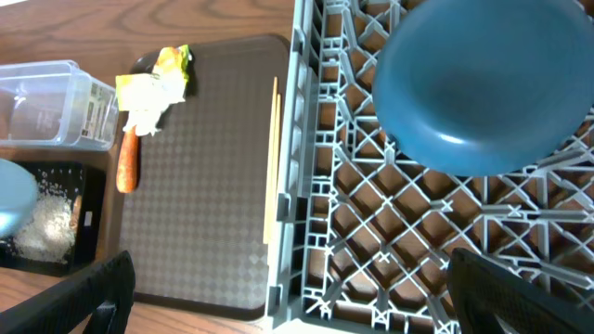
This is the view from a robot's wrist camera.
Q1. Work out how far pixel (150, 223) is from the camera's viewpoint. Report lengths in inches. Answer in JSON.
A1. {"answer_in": 18.8}

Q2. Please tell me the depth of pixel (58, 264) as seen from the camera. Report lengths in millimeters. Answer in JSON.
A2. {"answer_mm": 514}

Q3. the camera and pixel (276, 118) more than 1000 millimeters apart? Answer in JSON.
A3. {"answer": false}

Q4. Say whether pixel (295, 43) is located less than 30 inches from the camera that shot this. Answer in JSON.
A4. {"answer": true}

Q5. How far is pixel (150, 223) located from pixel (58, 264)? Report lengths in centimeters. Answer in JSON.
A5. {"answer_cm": 19.7}

